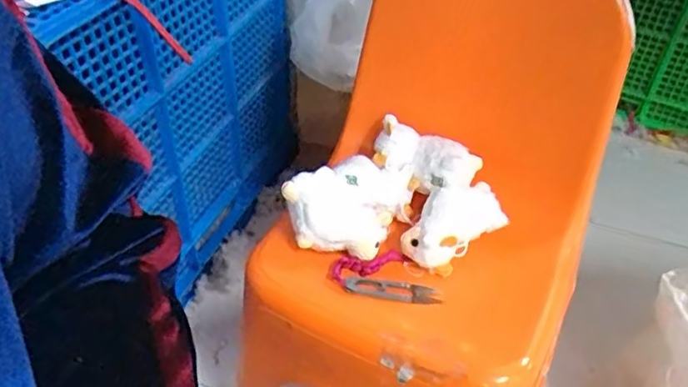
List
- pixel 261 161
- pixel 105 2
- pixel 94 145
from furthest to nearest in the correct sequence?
pixel 261 161
pixel 105 2
pixel 94 145

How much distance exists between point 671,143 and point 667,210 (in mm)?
169

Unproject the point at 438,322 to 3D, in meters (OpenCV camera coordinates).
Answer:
(0.096, 0.130, 0.588)

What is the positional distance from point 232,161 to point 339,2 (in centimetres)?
34.5

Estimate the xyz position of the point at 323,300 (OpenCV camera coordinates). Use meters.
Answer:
(-0.021, 0.109, 0.592)

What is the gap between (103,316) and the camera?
1.071 feet

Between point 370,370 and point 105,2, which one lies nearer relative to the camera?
point 370,370

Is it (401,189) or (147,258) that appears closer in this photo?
(147,258)

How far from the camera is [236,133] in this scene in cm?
104.9

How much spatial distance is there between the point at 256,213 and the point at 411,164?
0.512 metres

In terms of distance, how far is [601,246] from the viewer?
1148 millimetres

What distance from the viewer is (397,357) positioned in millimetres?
548

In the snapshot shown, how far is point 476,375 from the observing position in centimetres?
53.9

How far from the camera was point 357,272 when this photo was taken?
0.626 m

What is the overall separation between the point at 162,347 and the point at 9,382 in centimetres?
9.9

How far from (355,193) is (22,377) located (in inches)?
17.32

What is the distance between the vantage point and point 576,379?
88.7cm

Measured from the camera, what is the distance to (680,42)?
4.851 ft

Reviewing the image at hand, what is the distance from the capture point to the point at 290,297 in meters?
0.592

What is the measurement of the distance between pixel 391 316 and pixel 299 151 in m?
0.578

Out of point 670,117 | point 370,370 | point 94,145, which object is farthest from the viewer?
point 670,117

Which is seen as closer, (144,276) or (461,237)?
(144,276)

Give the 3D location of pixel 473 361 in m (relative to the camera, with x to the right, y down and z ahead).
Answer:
(0.122, 0.158, 0.548)
